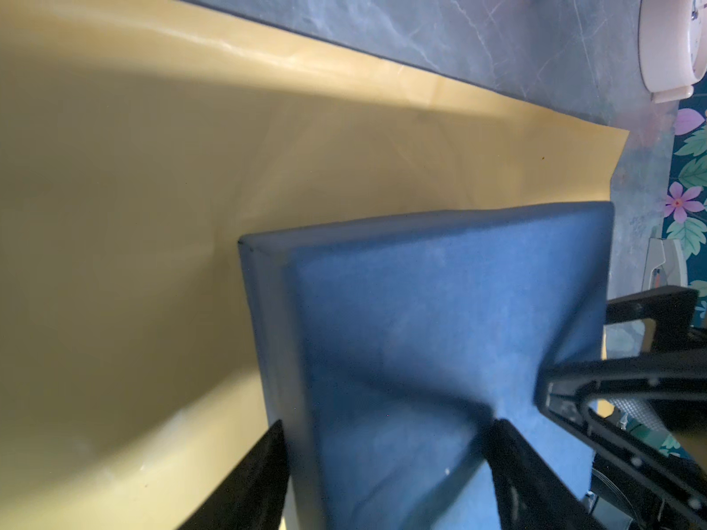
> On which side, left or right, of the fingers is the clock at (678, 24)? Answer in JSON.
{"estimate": "right"}
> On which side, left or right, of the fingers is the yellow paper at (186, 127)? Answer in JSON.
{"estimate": "left"}
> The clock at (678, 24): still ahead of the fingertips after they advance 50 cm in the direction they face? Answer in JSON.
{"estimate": false}
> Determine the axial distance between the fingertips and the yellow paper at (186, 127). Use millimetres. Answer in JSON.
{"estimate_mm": 44}
